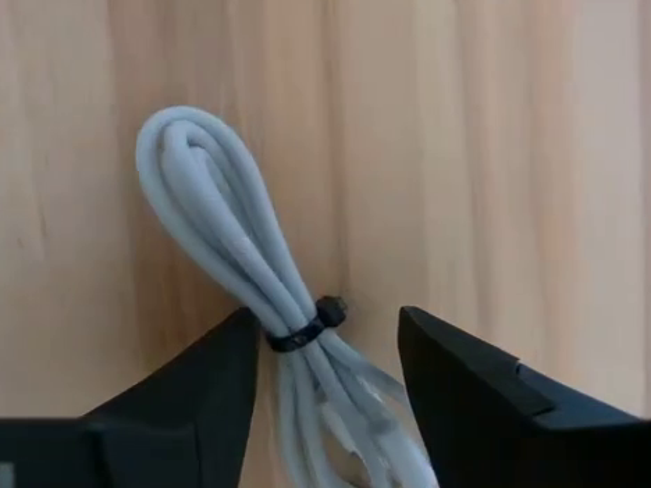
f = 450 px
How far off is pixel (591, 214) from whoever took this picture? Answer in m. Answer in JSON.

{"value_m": 0.141}

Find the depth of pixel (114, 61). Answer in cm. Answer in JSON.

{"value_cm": 9.8}

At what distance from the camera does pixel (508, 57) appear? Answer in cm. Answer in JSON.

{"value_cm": 12.9}

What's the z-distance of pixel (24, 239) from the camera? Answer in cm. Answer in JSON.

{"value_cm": 9.7}

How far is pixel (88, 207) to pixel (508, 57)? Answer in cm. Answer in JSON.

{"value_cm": 11.7}

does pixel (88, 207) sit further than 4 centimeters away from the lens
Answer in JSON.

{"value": true}

